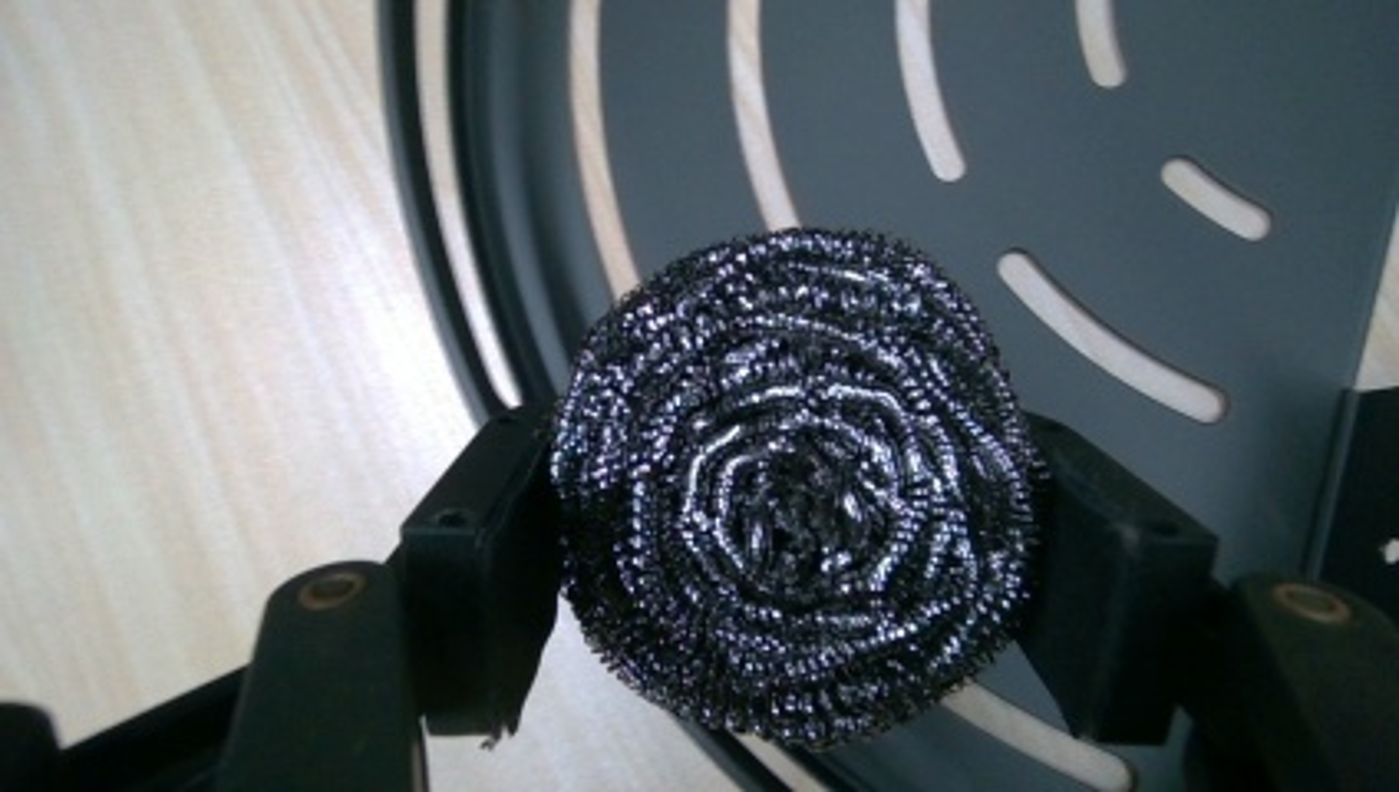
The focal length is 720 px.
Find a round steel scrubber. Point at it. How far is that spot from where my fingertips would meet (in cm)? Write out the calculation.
Where the fingertips would meet: pixel (755, 437), depth ≈ 11.2 cm
Round steel scrubber: pixel (800, 470), depth ≈ 6.5 cm
Ahead = object depth − fingertip depth = 6.5 − 11.2 = -4.7 cm
Right of the fingertips ≈ 0.0 cm
Down from the fingertips ≈ 0.0 cm
Total distance = √(ahead² + right² + down²) = √((-4.7)² + 0.0² + 0.0²) = 4.7 cm
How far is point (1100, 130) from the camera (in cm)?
16.1
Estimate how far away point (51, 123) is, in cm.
20.0
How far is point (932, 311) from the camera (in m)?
0.067
